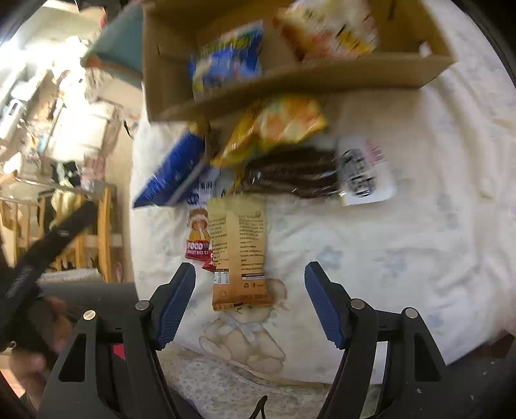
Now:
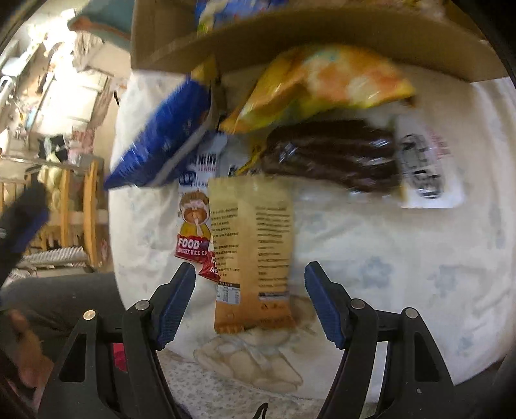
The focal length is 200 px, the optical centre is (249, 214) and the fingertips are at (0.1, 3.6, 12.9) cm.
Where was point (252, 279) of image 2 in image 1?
[237, 265]
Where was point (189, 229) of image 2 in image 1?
[195, 235]
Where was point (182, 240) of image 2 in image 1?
[190, 244]
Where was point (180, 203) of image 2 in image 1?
[188, 217]
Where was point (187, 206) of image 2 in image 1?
[193, 219]
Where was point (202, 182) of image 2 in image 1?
[203, 201]
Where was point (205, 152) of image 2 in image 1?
[204, 180]
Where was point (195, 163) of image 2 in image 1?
[198, 188]
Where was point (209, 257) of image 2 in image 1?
[209, 254]
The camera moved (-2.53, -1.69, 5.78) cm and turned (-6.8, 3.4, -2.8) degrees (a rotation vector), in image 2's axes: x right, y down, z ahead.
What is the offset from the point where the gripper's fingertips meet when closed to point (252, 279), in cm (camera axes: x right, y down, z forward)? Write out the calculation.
Same point in image 1: (237, 265)
Lens distortion: small
Without the rotation = (237, 265) rotated by (6.8, -3.4, 2.8) degrees = (224, 240)
Shift in y = 240 - 279 = -39 px
Pixels from centre = 240 - 214 = 26 px
Depth = (focal length * move down - pixels from centre * move ahead) / shift = (200 * (-1.69) - 26 * 5.78) / (-39) = (-338 - 150.28) / (-39) = -488.28 / (-39) = 12.5 cm
Right of the camera ~ 0.1 cm
Down from the camera ~ 4.2 cm
Offset = (right, down, depth) - fingertips = (0.1, 4.2, 12.5) - (0.1, 3.6, 12.9) = (0.0, 0.6, -0.4) cm
Between the fingers? yes
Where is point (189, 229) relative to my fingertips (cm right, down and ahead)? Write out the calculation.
Same point in image 1: (195, 235)
Lens distortion: small
Without the rotation = (195, 235) rotated by (6.8, -3.4, 2.8) degrees = (182, 208)
Shift in y = 208 - 229 = -21 px
Pixels from centre = 208 - 214 = -6 px
Depth = (focal length * move down - pixels from centre * move ahead) / shift = (200 * (-1.69) - (-6) * 5.78) / (-21) = (-338 - (-34.68)) / (-21) = -303.32 / (-21) = 14.4 cm
Right of the camera ~ -4.5 cm
Down from the camera ~ 1.1 cm
Offset = (right, down, depth) - fingertips = (-4.5, 1.1, 14.4) - (0.1, 3.6, 12.9) = (-4.6, -2.5, 1.5) cm
Between the fingers? no
